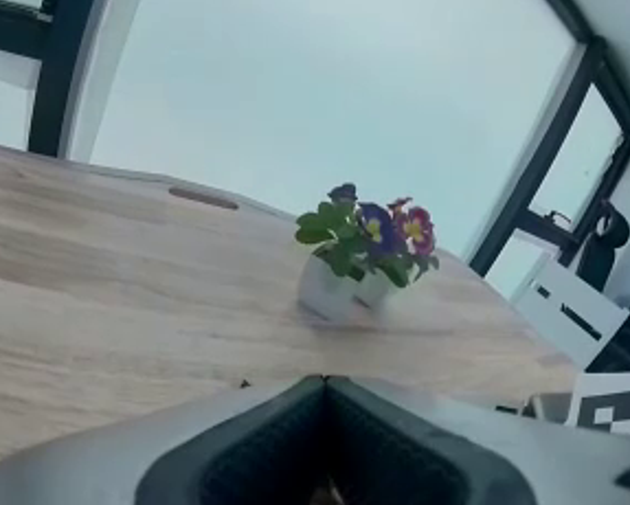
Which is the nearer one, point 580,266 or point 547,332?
point 547,332

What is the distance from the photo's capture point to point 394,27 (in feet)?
2.664

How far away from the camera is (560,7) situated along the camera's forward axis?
874mm

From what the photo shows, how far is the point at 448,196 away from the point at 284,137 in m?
0.715

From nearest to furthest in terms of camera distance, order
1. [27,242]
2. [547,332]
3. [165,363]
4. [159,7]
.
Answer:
[165,363] < [27,242] < [159,7] < [547,332]

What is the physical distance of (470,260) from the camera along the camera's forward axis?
1454 mm

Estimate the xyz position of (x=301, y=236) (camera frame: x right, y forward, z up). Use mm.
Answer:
(-14, 353, 18)

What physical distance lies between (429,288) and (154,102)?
2.555ft

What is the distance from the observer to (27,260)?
25.6cm

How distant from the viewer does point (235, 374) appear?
271mm

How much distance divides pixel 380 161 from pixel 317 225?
2.582ft

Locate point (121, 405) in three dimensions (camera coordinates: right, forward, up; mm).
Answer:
(-132, 203, -108)

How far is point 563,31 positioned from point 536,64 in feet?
0.706

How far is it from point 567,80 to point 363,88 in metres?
0.974

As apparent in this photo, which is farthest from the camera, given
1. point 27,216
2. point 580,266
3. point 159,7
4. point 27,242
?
point 580,266

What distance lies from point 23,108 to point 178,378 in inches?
31.59

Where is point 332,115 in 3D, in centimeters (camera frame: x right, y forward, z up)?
(5.2, 91.1, 40.1)

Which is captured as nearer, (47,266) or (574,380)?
(47,266)

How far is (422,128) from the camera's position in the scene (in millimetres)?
1030

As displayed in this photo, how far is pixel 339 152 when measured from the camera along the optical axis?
0.983 meters

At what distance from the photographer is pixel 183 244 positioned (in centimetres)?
39.7

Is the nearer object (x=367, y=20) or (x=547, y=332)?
(x=367, y=20)

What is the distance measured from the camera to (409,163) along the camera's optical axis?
1092mm
